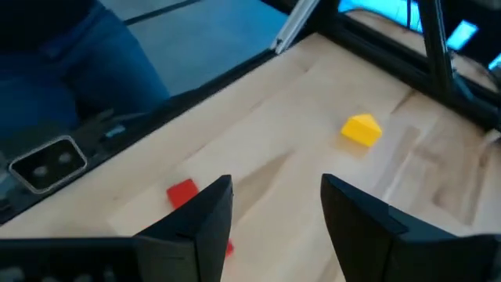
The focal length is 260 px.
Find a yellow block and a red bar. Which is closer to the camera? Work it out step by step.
Yellow block: at (361, 129), depth ≈ 29.8 cm
Red bar: at (183, 193), depth ≈ 23.3 cm
Compare the depths: 23.3 < 29.8
Closer: red bar
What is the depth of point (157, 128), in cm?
27.6
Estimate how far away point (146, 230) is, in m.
0.063
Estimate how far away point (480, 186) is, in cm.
30.0
